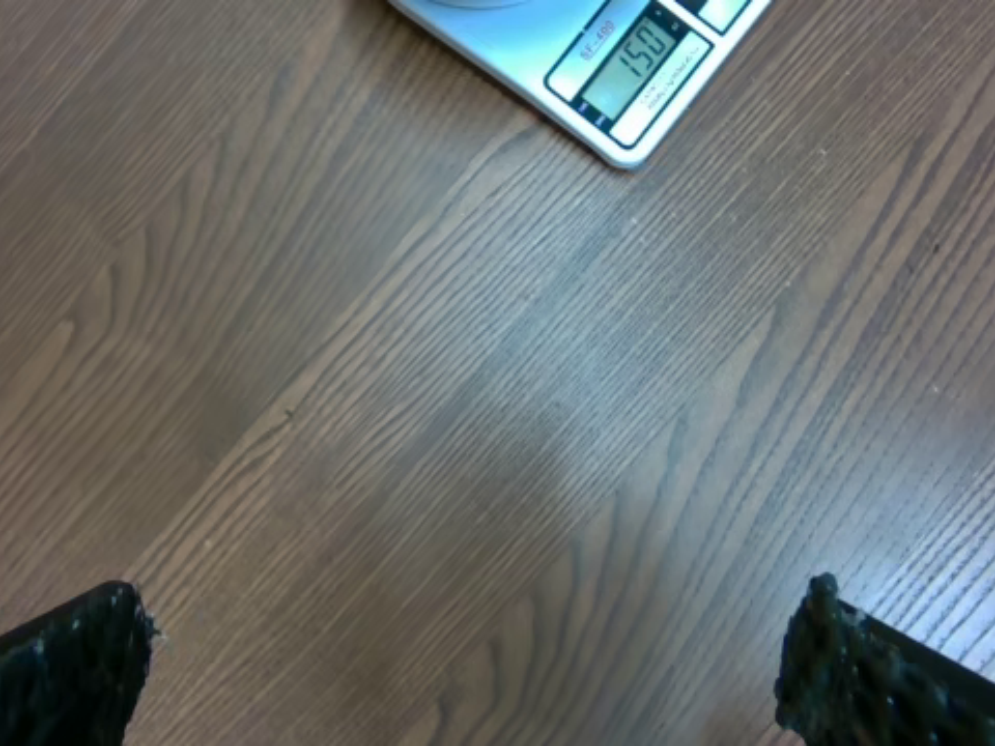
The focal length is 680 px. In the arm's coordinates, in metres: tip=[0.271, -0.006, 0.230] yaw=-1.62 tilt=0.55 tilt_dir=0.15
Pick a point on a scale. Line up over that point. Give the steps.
Scale: pixel (608, 61)
Where the gripper would land: (525, 484)
Error right in the picture ~ 0.040 m
Error up in the picture ~ 0.207 m
Picture right, in the arm's axes = (cos(yaw), sin(yaw)) = (cos(-1.62), sin(-1.62)) = (-0.049, -0.999)
Picture up, in the arm's axes = (-sin(yaw), cos(yaw)) = (0.999, -0.049)
Move = error right * picture right + error up * picture up = 0.040 * (-0.049, -0.999) + 0.207 * (0.999, -0.049) = (0.205, -0.050) m
Goal = tip + move = (0.271, -0.006) + (0.205, -0.050) = (0.476, -0.056) m
Distance to move = sqrt(0.205**2 + (-0.050)**2) = 0.211 m
Lined up before moving (within 0.02 m)? 0.211 >= 0.02, so no
